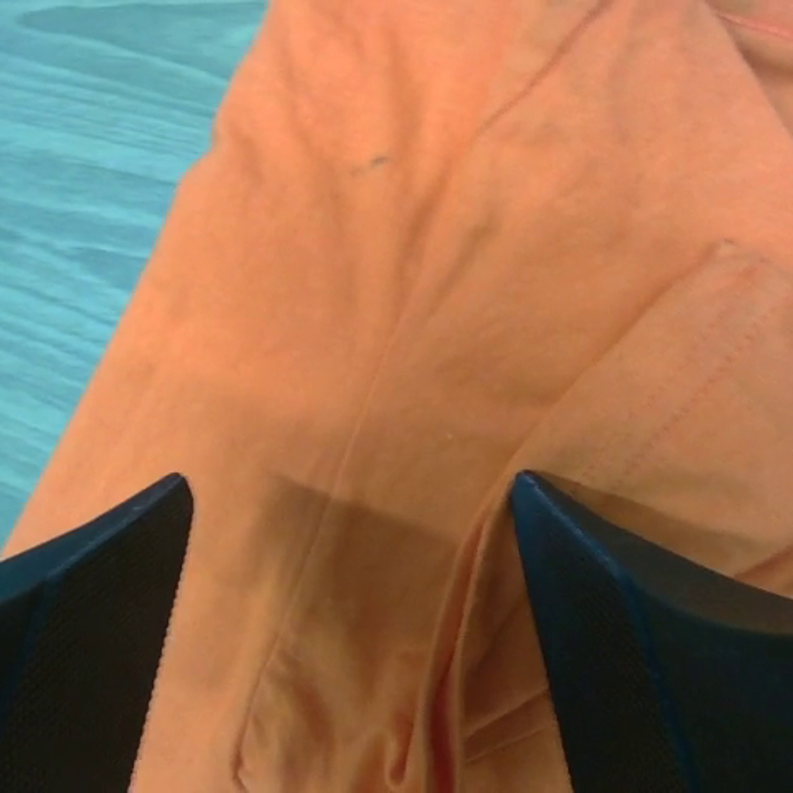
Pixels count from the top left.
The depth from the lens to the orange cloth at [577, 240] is 14.9cm.
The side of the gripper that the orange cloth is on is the right.
